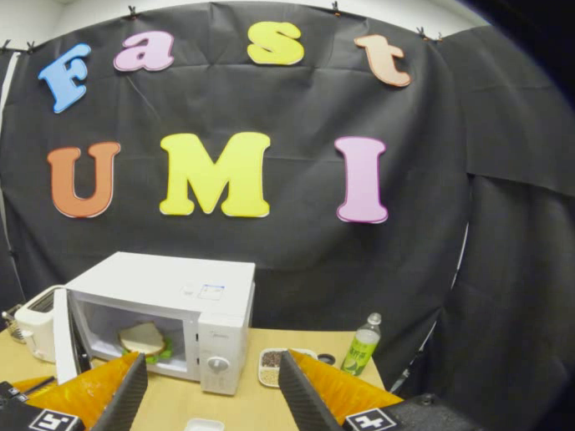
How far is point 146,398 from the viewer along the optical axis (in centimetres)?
37.8

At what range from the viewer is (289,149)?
0.83 metres

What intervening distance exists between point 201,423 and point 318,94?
1036mm

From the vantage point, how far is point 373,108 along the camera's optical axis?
0.81 meters

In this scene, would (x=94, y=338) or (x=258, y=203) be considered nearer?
(x=94, y=338)

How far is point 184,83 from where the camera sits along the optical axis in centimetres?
77.4

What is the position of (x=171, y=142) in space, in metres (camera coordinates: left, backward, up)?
(0.363, -0.806, 0.288)

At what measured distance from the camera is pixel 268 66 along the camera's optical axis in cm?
78.8

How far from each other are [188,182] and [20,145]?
791mm

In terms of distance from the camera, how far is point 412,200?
0.85m

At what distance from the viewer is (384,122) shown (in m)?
0.81

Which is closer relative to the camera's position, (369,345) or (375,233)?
(369,345)

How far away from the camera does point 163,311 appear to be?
42.7 cm

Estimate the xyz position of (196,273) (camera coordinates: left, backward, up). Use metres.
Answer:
(0.212, -0.594, -0.156)

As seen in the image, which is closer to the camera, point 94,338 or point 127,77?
point 94,338

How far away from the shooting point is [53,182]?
727 mm

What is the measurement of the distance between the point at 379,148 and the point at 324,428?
2.868 ft

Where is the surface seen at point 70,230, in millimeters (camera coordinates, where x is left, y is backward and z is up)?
(809, -774, -36)

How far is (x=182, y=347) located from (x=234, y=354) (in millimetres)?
220

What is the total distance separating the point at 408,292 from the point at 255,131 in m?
0.82

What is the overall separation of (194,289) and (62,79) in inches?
42.29
